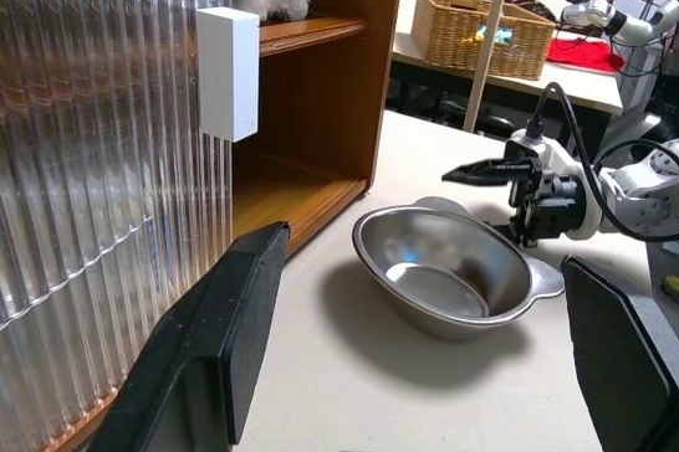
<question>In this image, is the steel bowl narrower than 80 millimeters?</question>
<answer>No.</answer>
